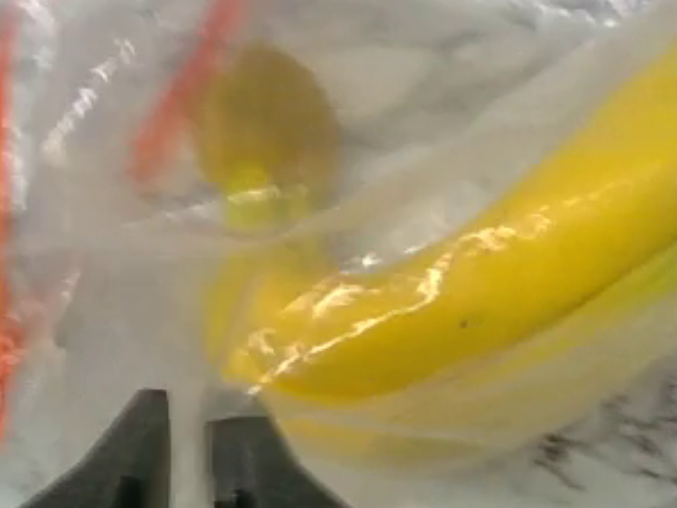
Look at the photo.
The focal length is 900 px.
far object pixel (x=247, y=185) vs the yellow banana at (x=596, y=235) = Pixel (x=247, y=185).
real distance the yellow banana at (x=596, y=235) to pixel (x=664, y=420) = 7.7 centimetres.
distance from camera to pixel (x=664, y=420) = 24.1 centimetres.
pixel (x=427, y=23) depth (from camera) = 28.3 centimetres.
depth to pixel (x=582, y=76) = 25.8 centimetres.
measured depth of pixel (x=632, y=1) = 26.1 centimetres.
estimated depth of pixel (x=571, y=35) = 26.6 centimetres.
